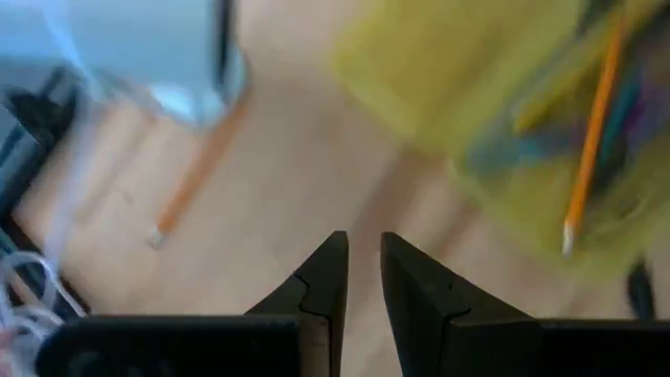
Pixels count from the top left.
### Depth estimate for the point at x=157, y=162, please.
352 mm

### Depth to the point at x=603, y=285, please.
249 mm

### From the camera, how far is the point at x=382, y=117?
304 mm

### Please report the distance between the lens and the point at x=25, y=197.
388 mm

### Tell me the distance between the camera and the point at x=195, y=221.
335 mm

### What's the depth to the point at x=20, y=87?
383 mm

